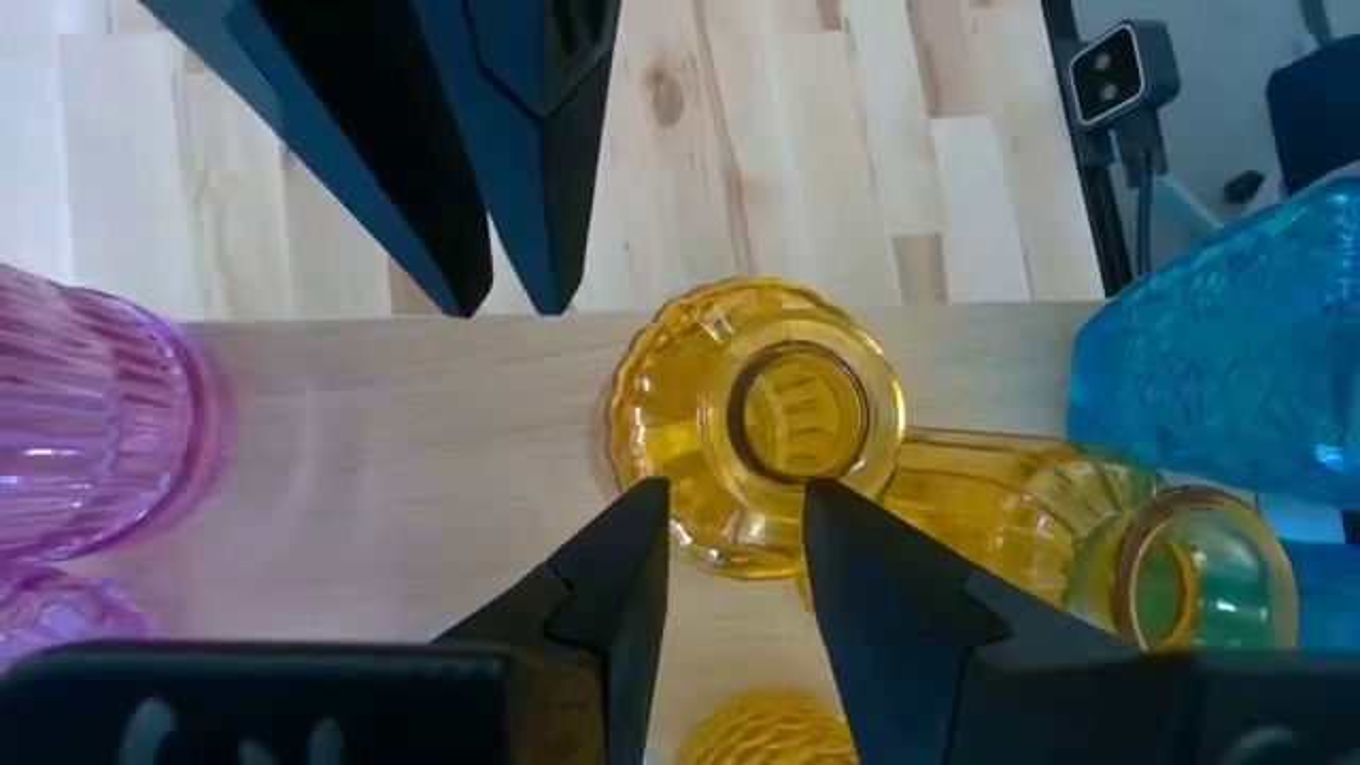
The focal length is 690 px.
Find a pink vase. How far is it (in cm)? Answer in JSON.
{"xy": [115, 402], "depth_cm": 13.6}
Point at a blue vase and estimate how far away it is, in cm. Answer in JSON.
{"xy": [1216, 362], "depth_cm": 17.1}
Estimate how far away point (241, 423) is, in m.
0.185
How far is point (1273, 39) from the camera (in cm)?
159.2
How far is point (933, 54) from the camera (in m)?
0.411
